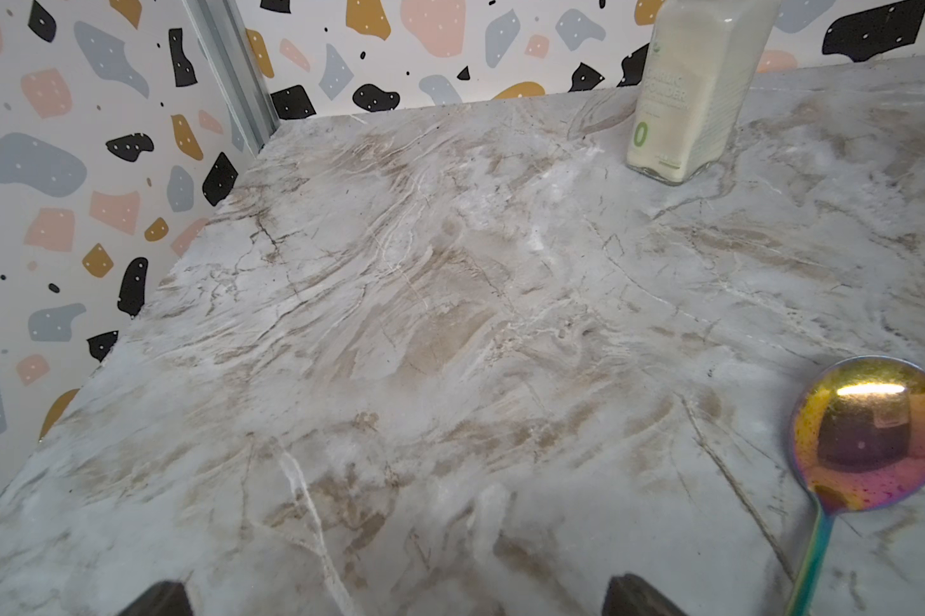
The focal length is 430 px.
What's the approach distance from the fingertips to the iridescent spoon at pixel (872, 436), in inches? 2.2 inches
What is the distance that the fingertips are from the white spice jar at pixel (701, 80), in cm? 27.0 centimeters
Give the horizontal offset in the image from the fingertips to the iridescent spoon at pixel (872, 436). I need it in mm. Right by 161 millimeters
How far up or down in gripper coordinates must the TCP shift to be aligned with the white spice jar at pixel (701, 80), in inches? Up by 4.2 inches
